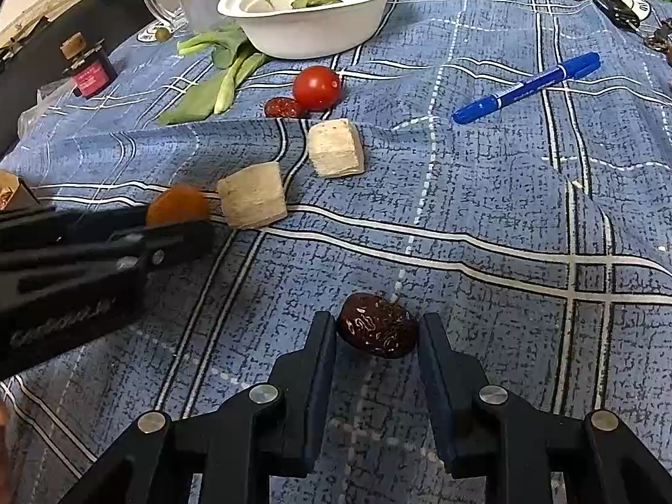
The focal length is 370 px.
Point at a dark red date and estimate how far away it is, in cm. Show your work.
Location: (376, 326)
Edges: (367, 354), (389, 301)
Size in the image = sqrt((389 - 367)**2 + (354 - 301)**2) = 57 px
True size ~ 1.9 cm
Distance = focal length * true size / size in the image = 370 * 1.9 / 57 = 12.3 cm
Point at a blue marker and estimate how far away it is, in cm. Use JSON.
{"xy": [527, 85], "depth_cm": 20.5}
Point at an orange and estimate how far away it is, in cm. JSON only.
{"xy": [178, 203], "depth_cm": 15.9}
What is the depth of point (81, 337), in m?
0.075
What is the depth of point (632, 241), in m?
0.133
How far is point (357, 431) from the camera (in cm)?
11.4
